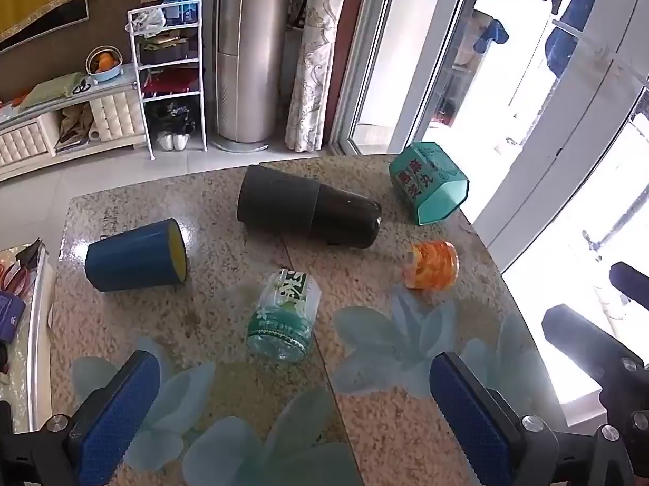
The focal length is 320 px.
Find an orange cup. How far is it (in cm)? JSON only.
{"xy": [430, 266], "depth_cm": 36.8}
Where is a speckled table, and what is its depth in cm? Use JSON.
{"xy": [212, 438], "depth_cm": 28.1}
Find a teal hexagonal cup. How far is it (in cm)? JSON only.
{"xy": [428, 183], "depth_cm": 41.6}
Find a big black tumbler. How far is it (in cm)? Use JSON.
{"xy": [309, 207], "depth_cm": 37.9}
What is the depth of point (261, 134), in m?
1.664
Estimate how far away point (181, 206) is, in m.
0.442
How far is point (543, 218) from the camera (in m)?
0.614
